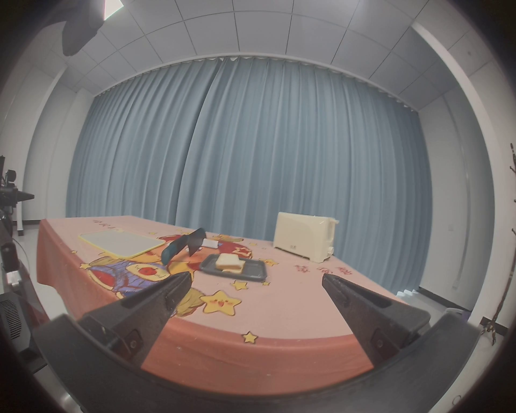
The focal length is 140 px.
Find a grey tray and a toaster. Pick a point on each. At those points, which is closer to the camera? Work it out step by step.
Grey tray: at (253, 271), depth ≈ 32.1 cm
Toaster: at (305, 235), depth ≈ 48.0 cm
Depths: 32.1 < 48.0
Answer: grey tray
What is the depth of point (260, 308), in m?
0.20
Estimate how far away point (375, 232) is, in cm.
113.5
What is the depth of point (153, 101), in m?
1.28
